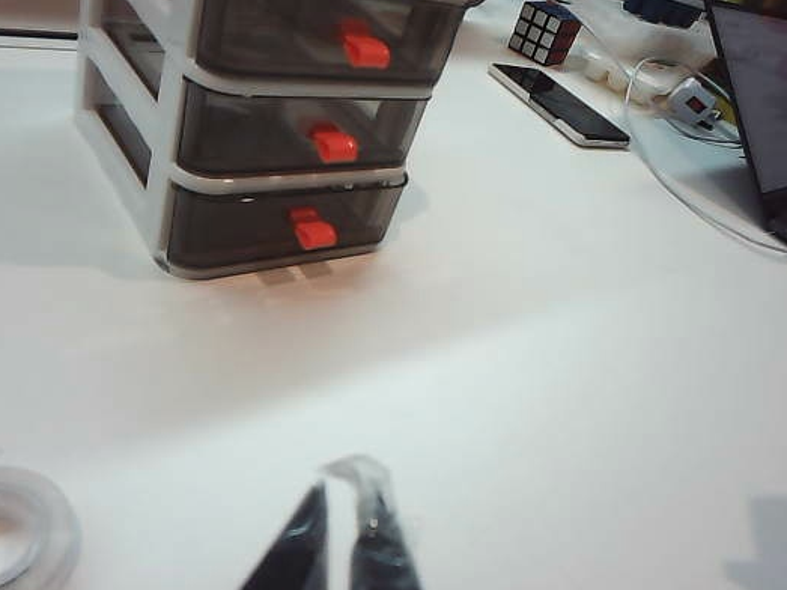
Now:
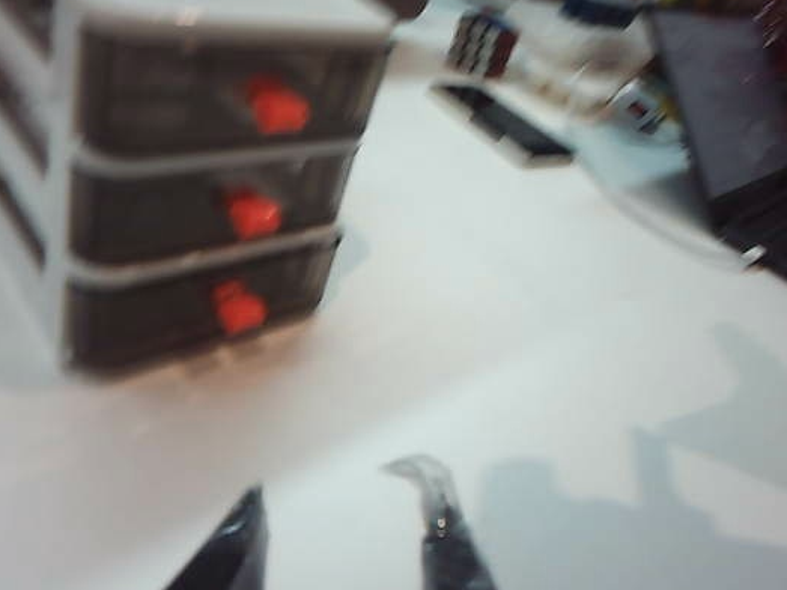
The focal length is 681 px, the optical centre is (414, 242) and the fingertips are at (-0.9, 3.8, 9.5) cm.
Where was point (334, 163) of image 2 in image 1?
[406, 111]
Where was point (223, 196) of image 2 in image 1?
[308, 126]
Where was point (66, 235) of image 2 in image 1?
[173, 143]
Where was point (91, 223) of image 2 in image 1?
[195, 135]
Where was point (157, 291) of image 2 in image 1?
[246, 203]
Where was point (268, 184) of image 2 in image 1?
[347, 121]
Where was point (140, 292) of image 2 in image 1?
[232, 202]
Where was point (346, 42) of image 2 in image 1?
out of view
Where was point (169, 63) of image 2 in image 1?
[272, 0]
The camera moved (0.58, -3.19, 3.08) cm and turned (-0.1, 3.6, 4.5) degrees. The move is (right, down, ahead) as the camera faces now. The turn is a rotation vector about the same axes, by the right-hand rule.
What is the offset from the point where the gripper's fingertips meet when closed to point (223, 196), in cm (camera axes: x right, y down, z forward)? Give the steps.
Match in image 1: (308, 126)
Lens distortion: small
Without the rotation = (308, 126) rotated by (0.1, -3.6, -4.5) degrees = (255, 134)
Disparity in y = 134 − 196 = -62 px
Pixels from centre = 134 − 242 = -108 px
Depth = (focal length × move down − pixels from centre × move ahead) / disparity = (681 × (-3.19) − (-108) × 3.08) / (-62) = (-2172.39 − (-332.64)) / (-62) = -1839.75 / (-62) = 29.7 cm
Right of the camera = (x − centre x) × depth / focal length = (223 − 414) × 29.7 / 681 = -8.3 cm
Down from the camera = (y − centre y) × depth / focal length = (196 − 242) × 29.7 / 681 = -2.0 cm
From the fingertips = (right, down, depth) − fingertips = (-8.3, -2.0, 29.7) − (-0.9, 3.8, 9.5) = (-7.4, -5.8, 20.2) cm
Between the fingers? no
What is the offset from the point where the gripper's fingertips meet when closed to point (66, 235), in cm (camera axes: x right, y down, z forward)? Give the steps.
Match in image 1: (173, 143)
Lens distortion: small
Without the rotation = (173, 143) rotated by (0.1, -3.6, -4.5) degrees = (116, 161)
Disparity in y = 161 − 235 = -74 px
Pixels from centre = 161 − 242 = -81 px
Depth = (focal length × move down − pixels from centre × move ahead) / disparity = (681 × (-3.19) − (-81) × 3.08) / (-74) = (-2172.39 − (-249.48)) / (-74) = -1922.91 / (-74) = 26.0 cm
Right of the camera = (x − centre x) × depth / focal length = (66 − 414) × 26.0 / 681 = -13.3 cm
Down from the camera = (y − centre y) × depth / focal length = (235 − 242) × 26.0 / 681 = -0.3 cm
From the fingertips = (right, down, depth) − fingertips = (-13.3, -0.3, 26.0) − (-0.9, 3.8, 9.5) = (-12.4, -4.1, 16.5) cm
Between the fingers? no
